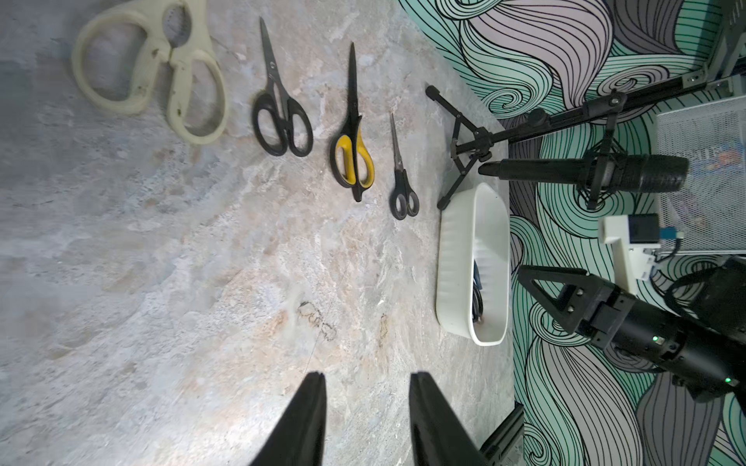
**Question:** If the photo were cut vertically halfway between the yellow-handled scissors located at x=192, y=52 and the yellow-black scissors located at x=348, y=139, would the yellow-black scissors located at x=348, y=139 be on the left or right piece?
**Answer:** right

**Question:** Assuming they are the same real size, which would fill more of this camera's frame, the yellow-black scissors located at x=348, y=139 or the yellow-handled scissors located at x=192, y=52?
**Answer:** the yellow-handled scissors

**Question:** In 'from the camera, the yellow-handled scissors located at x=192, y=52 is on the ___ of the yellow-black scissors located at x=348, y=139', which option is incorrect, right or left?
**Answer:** right

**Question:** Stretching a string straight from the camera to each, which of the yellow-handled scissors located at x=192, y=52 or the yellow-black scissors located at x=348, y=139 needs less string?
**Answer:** the yellow-handled scissors

